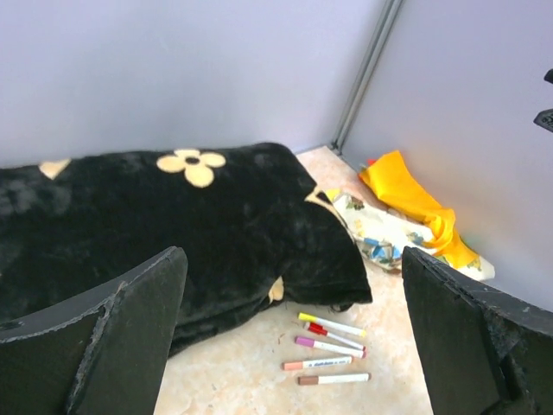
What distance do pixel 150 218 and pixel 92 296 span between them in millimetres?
404

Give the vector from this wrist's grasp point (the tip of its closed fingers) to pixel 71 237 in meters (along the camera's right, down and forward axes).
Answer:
(-0.245, 0.015, 0.293)

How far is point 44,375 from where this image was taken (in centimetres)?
6.7

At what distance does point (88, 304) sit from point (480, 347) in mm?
92

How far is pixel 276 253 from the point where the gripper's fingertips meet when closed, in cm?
39.6

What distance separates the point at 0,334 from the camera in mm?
67

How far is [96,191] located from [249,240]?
208mm

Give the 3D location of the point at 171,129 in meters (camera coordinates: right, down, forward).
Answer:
(-0.203, -0.152, 0.736)

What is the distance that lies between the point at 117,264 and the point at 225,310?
163 millimetres

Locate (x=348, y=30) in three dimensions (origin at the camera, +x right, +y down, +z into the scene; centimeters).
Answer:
(16.6, -40.5, 84.6)

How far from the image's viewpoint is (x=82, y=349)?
0.257 ft

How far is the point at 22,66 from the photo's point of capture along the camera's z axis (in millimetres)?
517

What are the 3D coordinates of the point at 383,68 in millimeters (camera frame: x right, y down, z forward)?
(270, -350, 929)

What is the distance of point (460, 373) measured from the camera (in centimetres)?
9.4

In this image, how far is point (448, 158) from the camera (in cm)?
86.3

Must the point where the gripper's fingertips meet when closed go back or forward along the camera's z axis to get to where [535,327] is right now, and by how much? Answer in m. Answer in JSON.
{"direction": "back", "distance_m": 0.079}

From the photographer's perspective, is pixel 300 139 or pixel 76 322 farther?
pixel 300 139

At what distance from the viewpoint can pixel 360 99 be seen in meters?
1.009

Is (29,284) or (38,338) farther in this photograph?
(29,284)

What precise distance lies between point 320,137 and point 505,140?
477 millimetres

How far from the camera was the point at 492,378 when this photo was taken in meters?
0.078

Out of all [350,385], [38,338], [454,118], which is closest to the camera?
[38,338]

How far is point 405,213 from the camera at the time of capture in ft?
2.806

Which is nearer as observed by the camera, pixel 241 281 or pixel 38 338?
pixel 38 338

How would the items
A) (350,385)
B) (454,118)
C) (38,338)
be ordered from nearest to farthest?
(38,338), (350,385), (454,118)

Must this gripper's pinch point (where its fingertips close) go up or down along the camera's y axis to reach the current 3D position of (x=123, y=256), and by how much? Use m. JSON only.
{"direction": "down", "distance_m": 0.039}

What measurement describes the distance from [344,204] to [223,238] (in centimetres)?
38.7
